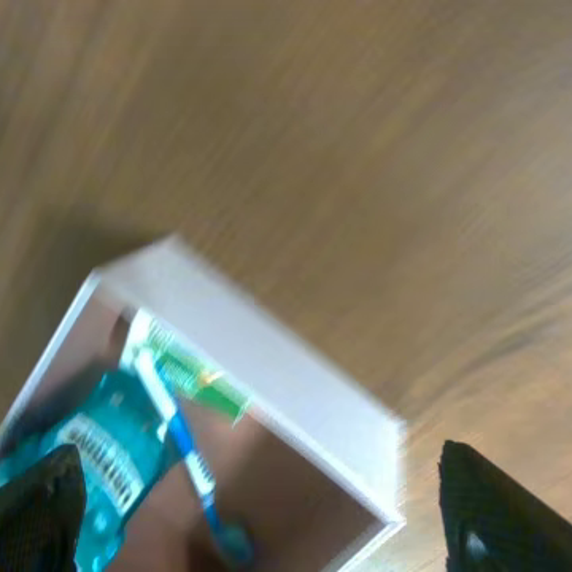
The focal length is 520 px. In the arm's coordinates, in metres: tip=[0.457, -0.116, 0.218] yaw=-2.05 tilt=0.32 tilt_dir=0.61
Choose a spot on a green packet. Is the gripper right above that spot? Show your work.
Green packet: at (196, 386)
Where the gripper would land: (361, 242)
Gap right in the picture ≈ -0.096 m
Gap up in the picture ≈ -0.095 m
Picture right, in the arm's axes = (cos(yaw), sin(yaw)) = (cos(-2.05), sin(-2.05)) = (-0.461, -0.887)
Picture up, in the arm's axes = (-sin(yaw), cos(yaw)) = (0.887, -0.461)
Move = gap right * picture right + gap up * picture up = -0.096 * (-0.461, -0.887) + (-0.095) * (0.887, -0.461) = (-0.040, 0.129) m
Target = tip + move = (0.457, -0.116) + (-0.040, 0.129) = (0.417, 0.013) m
Distance to move = sqrt((-0.040)^2 + 0.129^2) = 0.135 m
Lined up (within 0.02 m)? 0.135 >= 0.02, so no
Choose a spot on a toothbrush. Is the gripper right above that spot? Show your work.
Toothbrush: at (228, 533)
Where the gripper would land: (361, 242)
Gap right in the picture ≈ -0.084 m
Gap up in the picture ≈ -0.225 m
Picture right, in the arm's axes = (cos(yaw), sin(yaw)) = (cos(-2.05), sin(-2.05)) = (-0.461, -0.887)
Picture up, in the arm's axes = (-sin(yaw), cos(yaw)) = (0.887, -0.461)
Move = gap right * picture right + gap up * picture up = -0.084 * (-0.461, -0.887) + (-0.225) * (0.887, -0.461) = (-0.161, 0.178) m
Target = tip + move = (0.457, -0.116) + (-0.161, 0.178) = (0.296, 0.062) m
Distance to move = sqrt((-0.161)^2 + 0.178^2) = 0.240 m
Lined up (within 0.02 m)? 0.240 >= 0.02, so no
